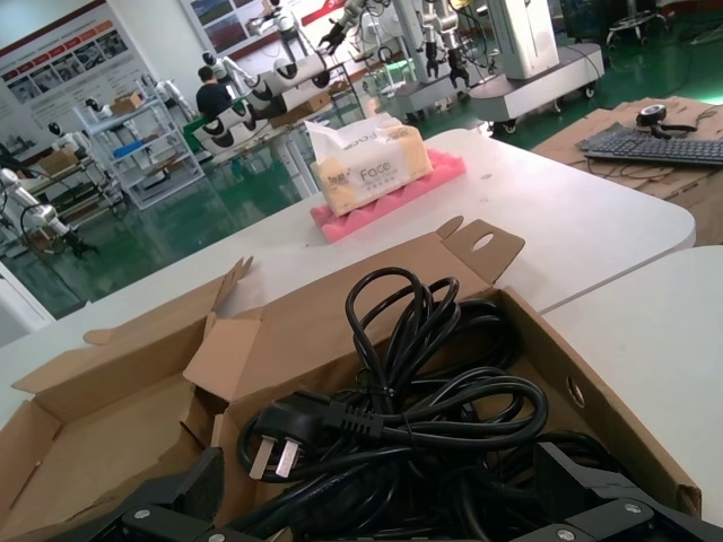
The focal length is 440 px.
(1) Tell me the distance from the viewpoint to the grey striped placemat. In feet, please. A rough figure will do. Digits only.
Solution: grey striped placemat not found
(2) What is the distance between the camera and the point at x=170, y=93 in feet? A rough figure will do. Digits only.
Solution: 20
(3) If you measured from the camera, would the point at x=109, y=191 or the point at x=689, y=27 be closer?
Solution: point at x=689, y=27
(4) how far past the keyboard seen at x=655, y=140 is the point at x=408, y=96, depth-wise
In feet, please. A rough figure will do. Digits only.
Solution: 7
